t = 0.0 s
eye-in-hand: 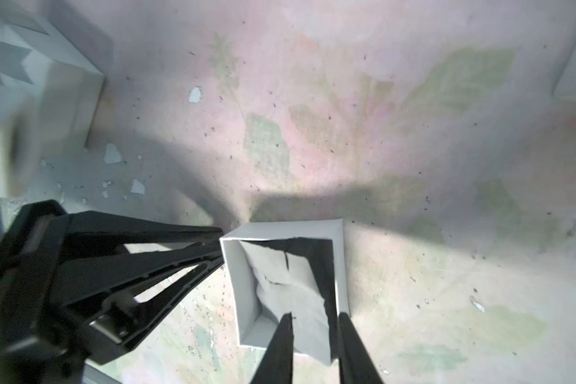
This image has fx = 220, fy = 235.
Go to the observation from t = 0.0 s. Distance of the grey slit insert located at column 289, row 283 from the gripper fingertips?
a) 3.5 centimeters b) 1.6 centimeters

a

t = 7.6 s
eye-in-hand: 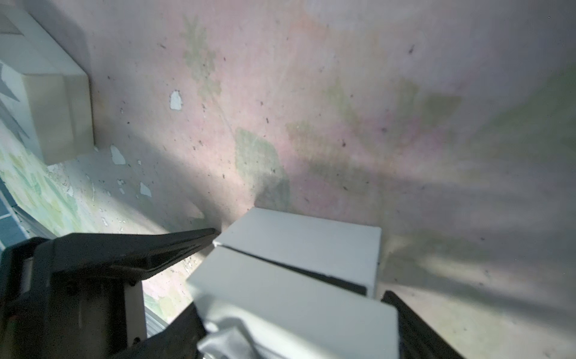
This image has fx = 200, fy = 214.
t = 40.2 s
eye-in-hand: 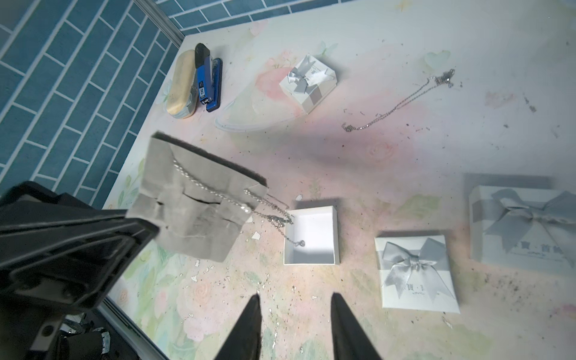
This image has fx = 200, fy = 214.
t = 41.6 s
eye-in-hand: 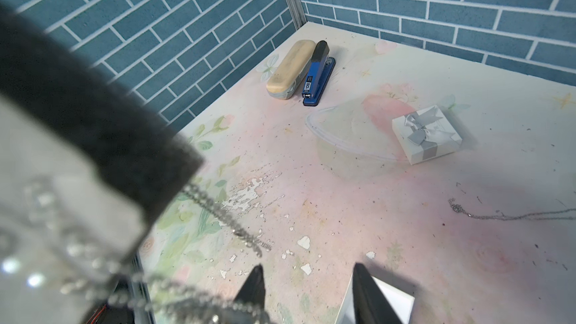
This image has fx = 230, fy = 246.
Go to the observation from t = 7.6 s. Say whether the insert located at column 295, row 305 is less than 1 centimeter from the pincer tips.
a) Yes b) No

b

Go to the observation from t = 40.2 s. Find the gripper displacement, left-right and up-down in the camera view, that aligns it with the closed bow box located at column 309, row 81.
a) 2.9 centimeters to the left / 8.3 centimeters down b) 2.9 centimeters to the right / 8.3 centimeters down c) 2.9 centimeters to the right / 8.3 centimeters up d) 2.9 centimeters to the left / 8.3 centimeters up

c

